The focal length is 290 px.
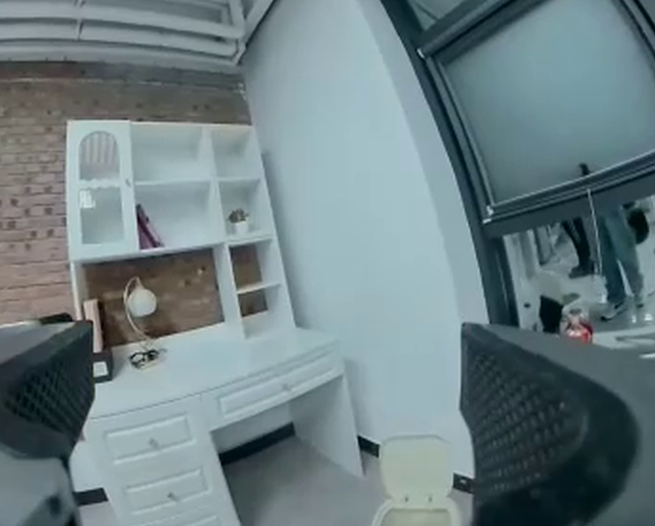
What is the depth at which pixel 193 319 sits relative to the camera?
1.534 m

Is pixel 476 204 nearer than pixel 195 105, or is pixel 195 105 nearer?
pixel 476 204

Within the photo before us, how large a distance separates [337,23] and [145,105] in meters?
1.260

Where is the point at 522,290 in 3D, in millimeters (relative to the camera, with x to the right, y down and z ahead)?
(867, 155, 1231)

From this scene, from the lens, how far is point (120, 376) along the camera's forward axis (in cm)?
99.3

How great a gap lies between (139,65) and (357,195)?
165.7cm

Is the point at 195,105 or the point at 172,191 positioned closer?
the point at 172,191

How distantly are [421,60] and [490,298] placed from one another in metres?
1.076

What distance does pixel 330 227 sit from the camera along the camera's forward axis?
4.786 feet

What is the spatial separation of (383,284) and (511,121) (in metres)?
0.851

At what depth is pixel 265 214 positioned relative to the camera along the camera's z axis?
153.8 centimetres

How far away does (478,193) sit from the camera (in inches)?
44.41

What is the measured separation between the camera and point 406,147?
1.022 metres

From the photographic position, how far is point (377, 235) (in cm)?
123.5

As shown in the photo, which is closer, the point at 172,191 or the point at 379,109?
the point at 379,109

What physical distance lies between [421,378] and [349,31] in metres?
1.529

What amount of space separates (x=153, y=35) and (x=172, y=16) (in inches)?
6.81

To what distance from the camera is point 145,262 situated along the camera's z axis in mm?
1369

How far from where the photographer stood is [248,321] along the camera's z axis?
164.0cm

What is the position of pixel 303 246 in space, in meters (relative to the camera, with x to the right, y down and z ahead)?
(-0.135, -0.091, 1.664)

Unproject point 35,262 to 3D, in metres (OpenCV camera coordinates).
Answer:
(-1.415, 0.087, 0.998)
